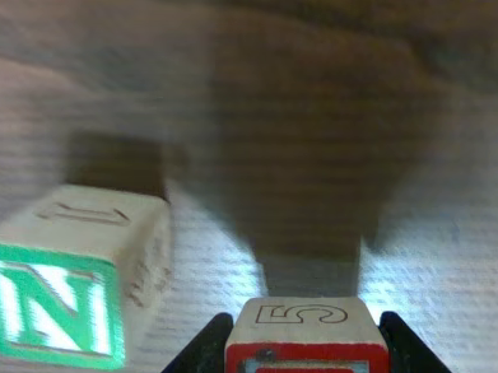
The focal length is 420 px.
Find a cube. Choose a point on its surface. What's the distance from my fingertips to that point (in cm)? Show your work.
Where the fingertips would meet: at (295, 337), depth ≈ 9.5 cm
Cube: at (71, 260), depth ≈ 8.1 cm
Forward = object depth - fingertip depth = 8.1 - 9.5 = -1.4 cm
Right of the fingertips ≈ -4.4 cm
Down from the fingertips ≈ -2.0 cm
Straight-line distance = √(forward² + right² + down²) = √((-1.4)² + (-4.4)² + (-2.0)²) = 5.0 cm
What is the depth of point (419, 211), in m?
0.105
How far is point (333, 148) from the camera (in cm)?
10.0
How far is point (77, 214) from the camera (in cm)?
9.4
